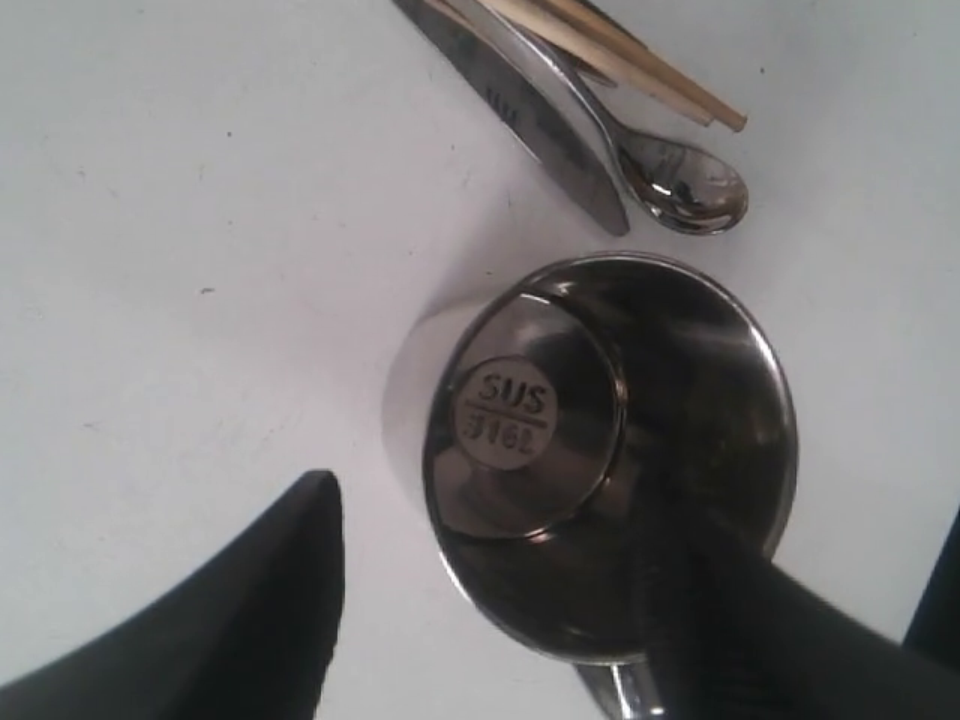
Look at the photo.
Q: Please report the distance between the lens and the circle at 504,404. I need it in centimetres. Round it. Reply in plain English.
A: In camera coordinates, the circle at 504,404 has a depth of 22 cm.
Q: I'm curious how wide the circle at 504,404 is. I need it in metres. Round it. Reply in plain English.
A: The real width of the circle at 504,404 is roughly 0.03 m.
